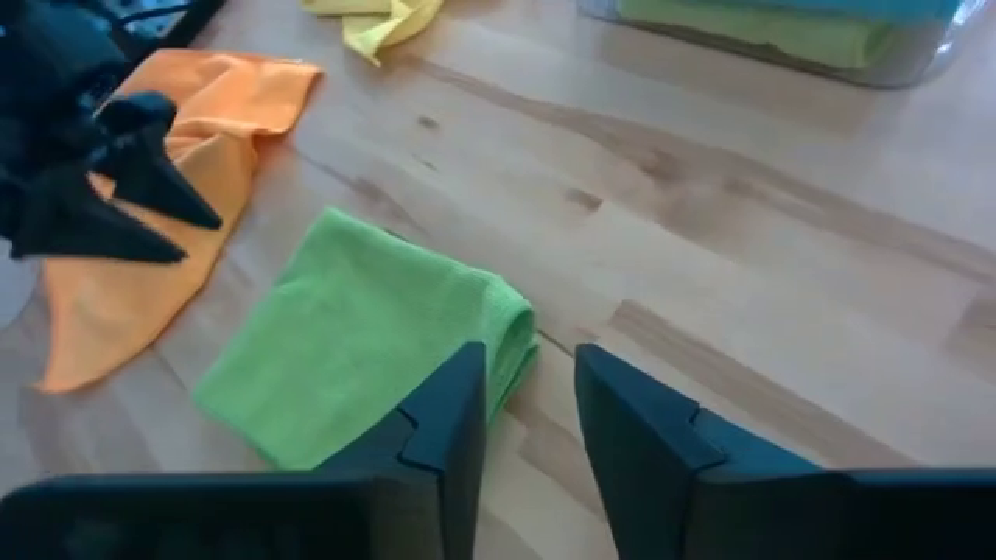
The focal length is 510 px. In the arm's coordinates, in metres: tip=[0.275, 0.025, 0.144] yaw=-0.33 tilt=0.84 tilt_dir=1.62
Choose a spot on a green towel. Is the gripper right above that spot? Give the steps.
Green towel: at (375, 305)
Where the gripper would land: (640, 436)
Offset right in the picture ~ -0.148 m
Offset up in the picture ~ 0.081 m
Picture right, in the arm's axes = (cos(yaw), sin(yaw)) = (cos(-0.33), sin(-0.33)) = (0.946, -0.324)
Picture up, in the arm's axes = (-sin(yaw), cos(yaw)) = (0.324, 0.946)
Move = offset right * picture right + offset up * picture up = -0.148 * (0.946, -0.324) + 0.081 * (0.324, 0.946) = (-0.114, 0.125) m
Target = tip + move = (0.275, 0.025) + (-0.114, 0.125) = (0.161, 0.150) m
Length of the move = sqrt((-0.114)**2 + 0.125**2) = 0.169 m
Lined up (within 0.02 m)? 0.169 >= 0.02, so no
